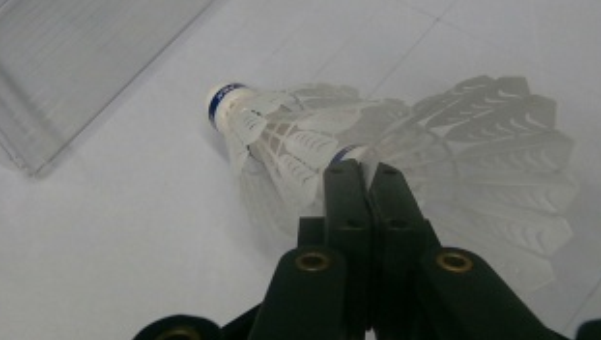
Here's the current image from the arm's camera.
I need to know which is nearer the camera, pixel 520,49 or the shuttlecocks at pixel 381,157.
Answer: shuttlecocks at pixel 381,157
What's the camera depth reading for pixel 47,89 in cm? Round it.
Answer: 27
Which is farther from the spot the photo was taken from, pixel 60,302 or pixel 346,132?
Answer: pixel 60,302
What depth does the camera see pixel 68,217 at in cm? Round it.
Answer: 22
